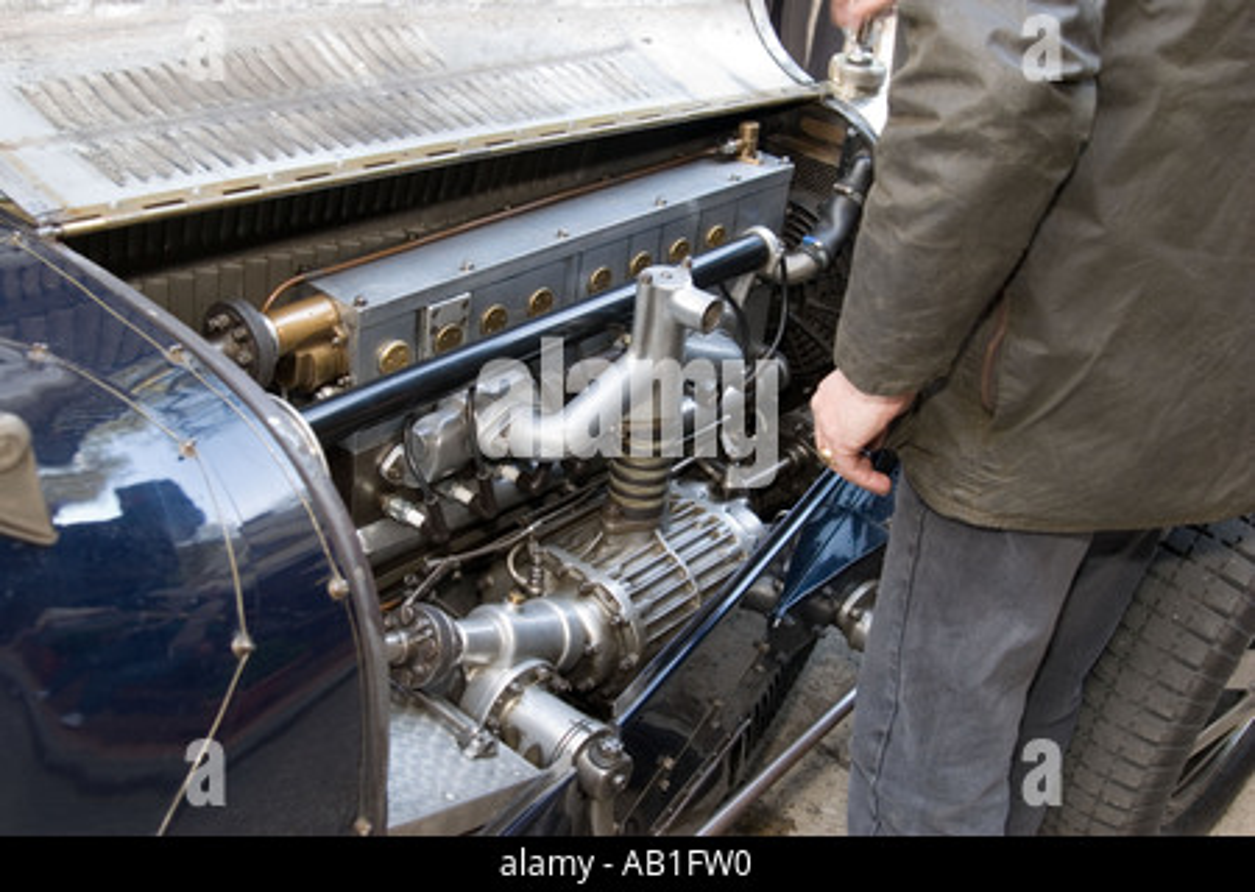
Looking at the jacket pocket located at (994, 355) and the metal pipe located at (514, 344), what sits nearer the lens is the jacket pocket.
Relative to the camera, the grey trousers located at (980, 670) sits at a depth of 3.0 meters.
